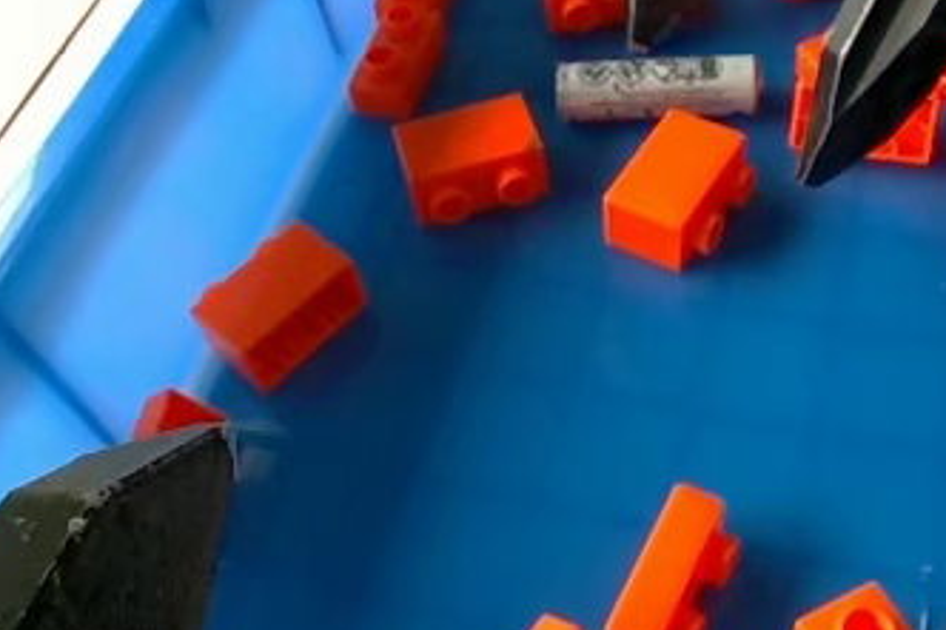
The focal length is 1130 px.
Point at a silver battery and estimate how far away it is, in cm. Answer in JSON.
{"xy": [713, 86], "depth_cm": 24.3}
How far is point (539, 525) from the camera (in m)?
0.206
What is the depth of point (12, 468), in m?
0.184
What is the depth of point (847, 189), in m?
0.239
